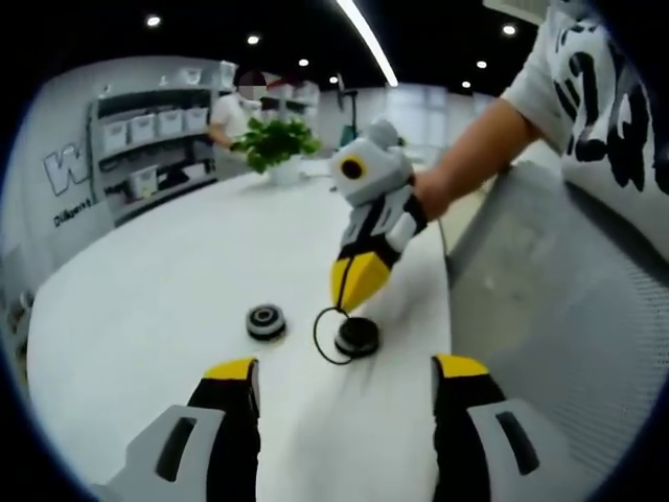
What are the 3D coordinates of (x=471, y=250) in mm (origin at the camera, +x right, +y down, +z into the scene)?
(209, -11, 308)

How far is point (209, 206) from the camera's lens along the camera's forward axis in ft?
2.28

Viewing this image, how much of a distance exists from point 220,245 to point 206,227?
152 mm

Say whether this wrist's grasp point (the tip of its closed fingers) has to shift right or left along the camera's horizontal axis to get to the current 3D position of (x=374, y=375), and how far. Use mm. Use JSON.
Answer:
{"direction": "right", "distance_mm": 27}

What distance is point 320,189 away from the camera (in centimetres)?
78.5

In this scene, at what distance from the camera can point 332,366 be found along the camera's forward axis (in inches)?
7.27

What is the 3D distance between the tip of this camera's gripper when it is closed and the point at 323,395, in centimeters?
7.3

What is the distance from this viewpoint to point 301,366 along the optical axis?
184mm

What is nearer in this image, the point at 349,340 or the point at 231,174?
the point at 349,340

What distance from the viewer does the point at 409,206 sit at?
19.2 cm

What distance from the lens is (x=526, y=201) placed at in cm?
20.8

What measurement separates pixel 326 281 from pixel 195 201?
0.84 m

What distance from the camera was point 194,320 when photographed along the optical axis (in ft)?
0.74

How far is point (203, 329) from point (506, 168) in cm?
47.7

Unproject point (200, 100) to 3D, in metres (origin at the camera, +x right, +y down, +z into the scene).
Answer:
(-1.736, -1.937, 1.827)

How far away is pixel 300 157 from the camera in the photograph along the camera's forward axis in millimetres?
879

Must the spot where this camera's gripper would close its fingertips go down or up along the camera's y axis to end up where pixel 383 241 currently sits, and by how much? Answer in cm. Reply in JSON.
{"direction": "up", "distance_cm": 7.2}

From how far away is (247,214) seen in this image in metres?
0.57

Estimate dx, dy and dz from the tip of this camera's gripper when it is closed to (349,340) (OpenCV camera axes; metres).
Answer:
(0.005, 0.016, 0.074)

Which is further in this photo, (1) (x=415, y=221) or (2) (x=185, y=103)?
(2) (x=185, y=103)

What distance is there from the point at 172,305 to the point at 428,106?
218.96 inches

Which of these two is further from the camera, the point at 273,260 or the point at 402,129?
the point at 402,129

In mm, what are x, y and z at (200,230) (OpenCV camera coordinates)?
(-358, -68, 485)

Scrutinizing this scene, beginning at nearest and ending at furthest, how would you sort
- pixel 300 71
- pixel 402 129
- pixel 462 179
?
pixel 462 179
pixel 300 71
pixel 402 129

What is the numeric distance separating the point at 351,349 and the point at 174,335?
0.690 feet

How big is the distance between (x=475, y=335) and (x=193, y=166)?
112.90 inches

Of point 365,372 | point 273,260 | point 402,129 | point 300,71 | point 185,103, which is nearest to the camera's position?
point 365,372
